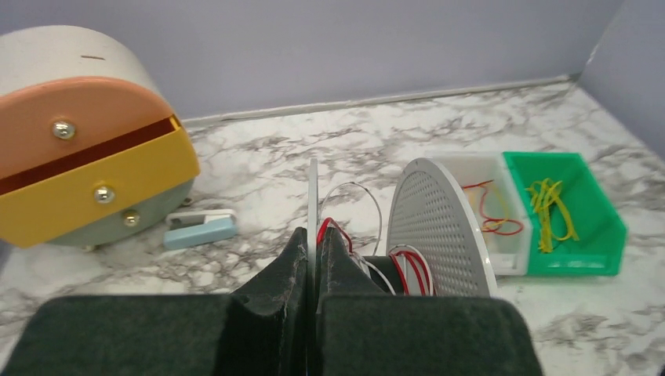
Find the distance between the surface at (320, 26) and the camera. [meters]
The depth is 0.614m.
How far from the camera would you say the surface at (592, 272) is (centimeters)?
44.4cm.
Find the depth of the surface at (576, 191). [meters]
Looks like 0.510m.
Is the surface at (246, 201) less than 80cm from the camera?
yes
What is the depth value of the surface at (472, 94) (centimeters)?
It's 75.2cm away.
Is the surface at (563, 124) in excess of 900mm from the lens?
no
